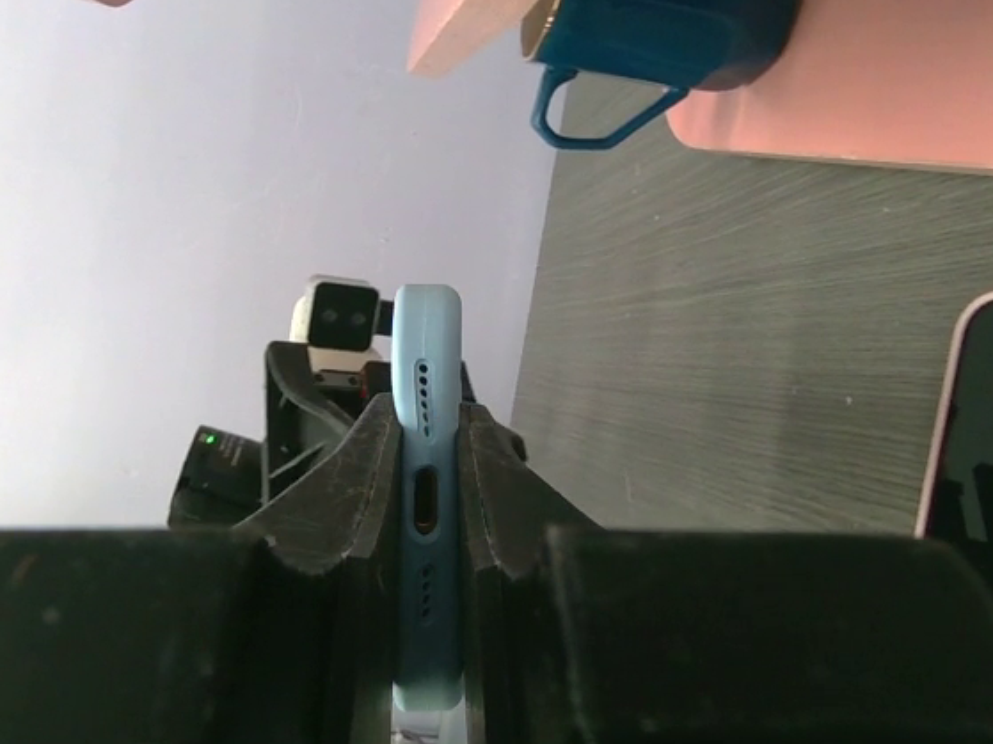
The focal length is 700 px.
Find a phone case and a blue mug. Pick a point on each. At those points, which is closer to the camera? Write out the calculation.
Phone case: pixel (979, 304), depth: about 21.5 cm
Blue mug: pixel (679, 2), depth: about 29.6 cm
Compare the depths: 21.5 < 29.6
Answer: phone case
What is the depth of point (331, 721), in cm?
6.2
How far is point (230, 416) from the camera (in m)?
0.788
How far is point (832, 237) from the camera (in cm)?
30.3
